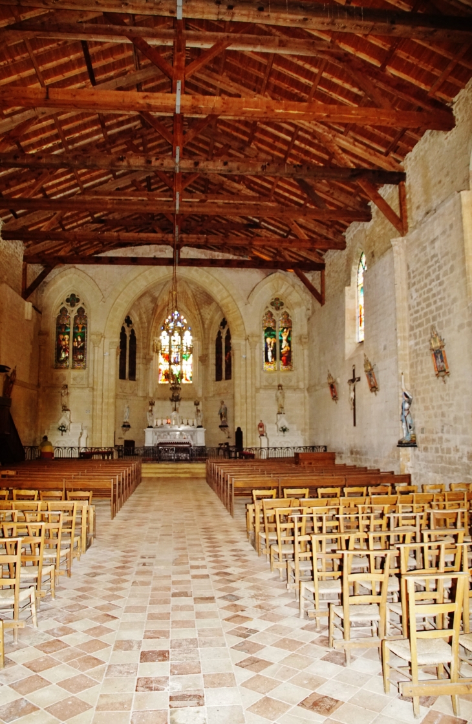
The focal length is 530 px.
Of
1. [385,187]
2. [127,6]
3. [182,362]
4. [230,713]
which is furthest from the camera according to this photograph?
[182,362]

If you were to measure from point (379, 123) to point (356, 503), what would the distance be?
7403 mm

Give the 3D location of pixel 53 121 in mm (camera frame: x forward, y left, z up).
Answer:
(12688, 4368, 5780)

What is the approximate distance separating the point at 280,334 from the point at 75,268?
9.68 m

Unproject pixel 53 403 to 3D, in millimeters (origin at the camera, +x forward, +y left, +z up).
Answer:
(23047, 7963, -1790)

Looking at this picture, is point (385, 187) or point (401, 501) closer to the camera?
point (401, 501)

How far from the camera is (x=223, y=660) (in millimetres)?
3926

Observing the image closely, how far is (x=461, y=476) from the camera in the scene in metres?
9.70

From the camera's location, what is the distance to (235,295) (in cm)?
2383

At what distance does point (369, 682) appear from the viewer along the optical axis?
3.58 metres

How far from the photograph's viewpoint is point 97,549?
7.88m

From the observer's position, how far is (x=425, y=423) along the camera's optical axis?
11.2 metres

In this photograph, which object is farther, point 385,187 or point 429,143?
point 385,187

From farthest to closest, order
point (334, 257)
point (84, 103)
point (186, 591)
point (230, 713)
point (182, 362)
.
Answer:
point (182, 362) → point (334, 257) → point (84, 103) → point (186, 591) → point (230, 713)

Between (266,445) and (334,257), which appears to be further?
(266,445)

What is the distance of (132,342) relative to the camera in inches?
1083

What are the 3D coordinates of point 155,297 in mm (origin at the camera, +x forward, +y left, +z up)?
(27734, 4223, 3409)

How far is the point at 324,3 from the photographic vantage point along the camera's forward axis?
8.72m

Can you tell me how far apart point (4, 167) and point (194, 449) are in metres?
14.2

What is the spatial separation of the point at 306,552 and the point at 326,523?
1.37ft

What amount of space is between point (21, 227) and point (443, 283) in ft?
43.2

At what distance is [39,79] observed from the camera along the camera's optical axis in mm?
10898

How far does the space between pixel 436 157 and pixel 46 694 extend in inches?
445
